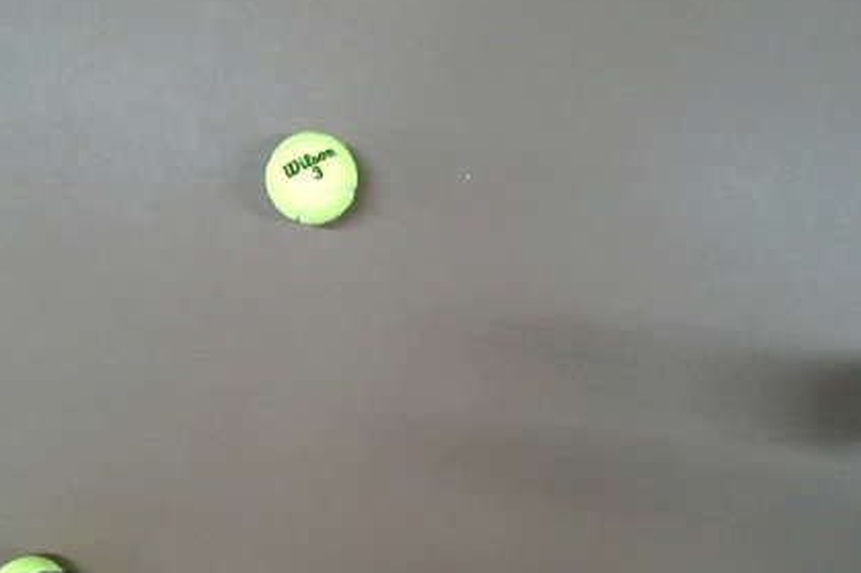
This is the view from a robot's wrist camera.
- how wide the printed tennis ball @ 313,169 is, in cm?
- 6.7 cm
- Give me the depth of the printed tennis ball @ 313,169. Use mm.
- 583 mm
